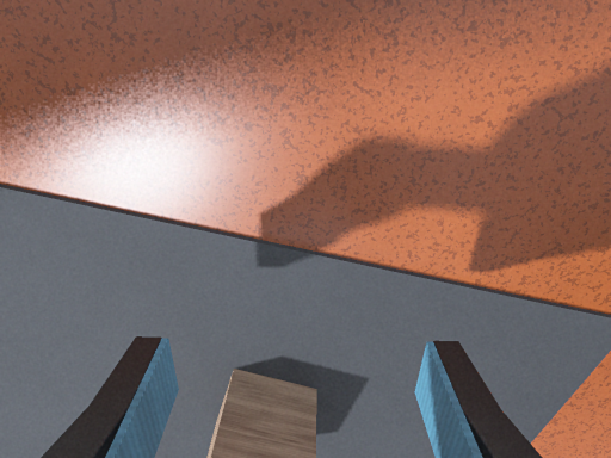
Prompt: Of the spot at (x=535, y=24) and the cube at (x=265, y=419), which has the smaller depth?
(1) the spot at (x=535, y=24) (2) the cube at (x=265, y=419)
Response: 1

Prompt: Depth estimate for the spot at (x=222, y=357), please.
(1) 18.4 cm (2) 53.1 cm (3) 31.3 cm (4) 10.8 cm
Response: 1

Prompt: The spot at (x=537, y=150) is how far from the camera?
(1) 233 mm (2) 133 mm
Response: 2

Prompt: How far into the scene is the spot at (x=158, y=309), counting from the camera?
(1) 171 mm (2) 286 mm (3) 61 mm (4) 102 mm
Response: 1

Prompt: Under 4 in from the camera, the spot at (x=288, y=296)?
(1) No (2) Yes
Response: 1

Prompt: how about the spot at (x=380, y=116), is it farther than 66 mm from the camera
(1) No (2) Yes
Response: 2

